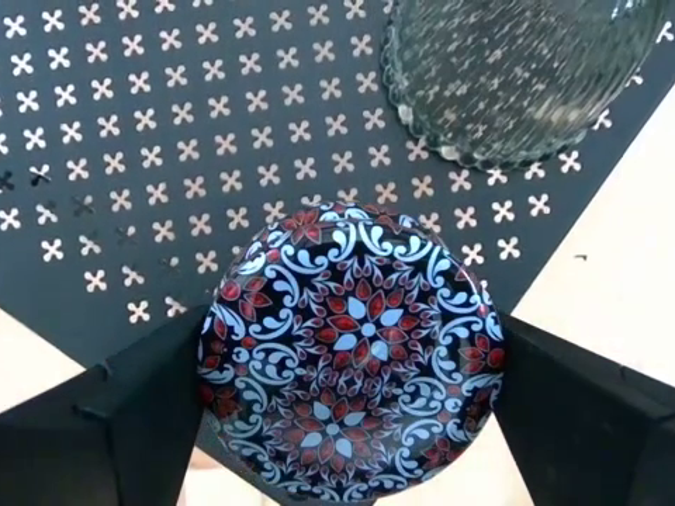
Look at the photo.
The purple patterned holder at <350, 353> sits 8.5 cm from the camera.
The depth of the spot at <603, 373> is 7.6 cm.
The spot at <214, 203> has a depth from the camera of 13.5 cm.
Depth comparison of the spot at <156, 481> and the spot at <625, 132>: the farther is the spot at <625, 132>.
In the real scene, the spot at <603, 373> and the purple patterned holder at <350, 353> are separated by 4.2 cm, point to point.
The segment joining the spot at <156, 481> and the spot at <625, 132> has a length of 15.6 cm.
The picture puts the spot at <436, 430> at a depth of 9.1 cm.
